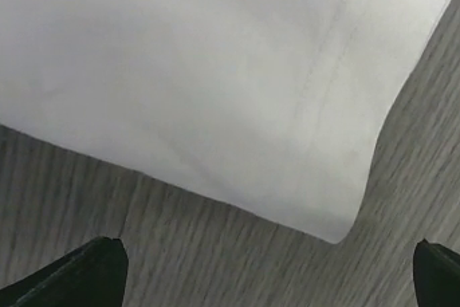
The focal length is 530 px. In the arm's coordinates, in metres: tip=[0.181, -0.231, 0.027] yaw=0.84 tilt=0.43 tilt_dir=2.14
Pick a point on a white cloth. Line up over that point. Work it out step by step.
White cloth: pixel (212, 28)
Spot straight below the gripper: (262, 223)
Error right in the image ≈ -0.012 m
Error up in the image ≈ 0.059 m
Image right, in the arm's axes = (cos(yaw), sin(yaw)) = (cos(0.84), sin(0.84)) = (0.667, 0.745)
Image up, in the arm's axes = (-sin(yaw), cos(yaw)) = (-0.745, 0.667)
Move = error right × image right + error up × image up = -0.012 × (0.667, 0.745) + 0.059 × (-0.745, 0.667) = (-0.052, 0.030) m
Target = tip + move = (0.181, -0.231) + (-0.052, 0.030) = (0.129, -0.201) m
Distance to move = √((-0.052)² + 0.030²) = 0.060 m
Lined up already (within 0.02 m)? 0.060 ≥ 0.02, so no
